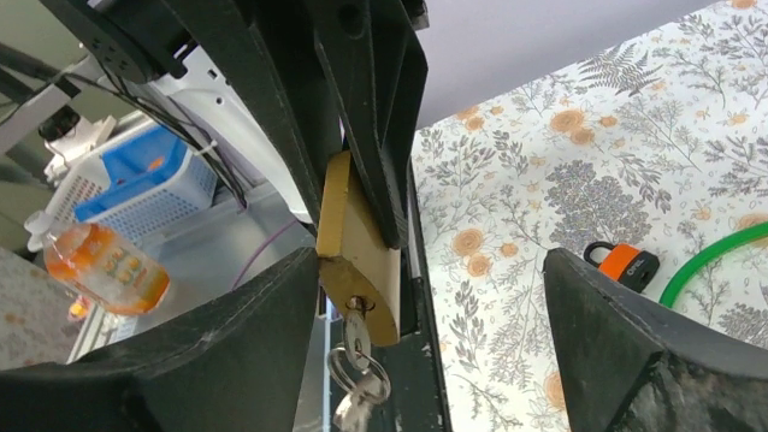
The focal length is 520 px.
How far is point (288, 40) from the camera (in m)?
0.165
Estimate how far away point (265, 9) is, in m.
0.155
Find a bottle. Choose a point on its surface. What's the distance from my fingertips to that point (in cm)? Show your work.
Where the fingertips would meet: at (431, 257), depth ≈ 14.9 cm
Bottle: at (94, 260), depth ≈ 70.3 cm
Forward = object depth − fingertip depth = 70.3 − 14.9 = 55.4 cm
Right of the fingertips ≈ -46.3 cm
Down from the fingertips ≈ 7.3 cm
Straight-line distance = √(forward² + right² + down²) = √(55.4² + (-46.3)² + 7.3²) = 72.6 cm
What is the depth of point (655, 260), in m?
0.494
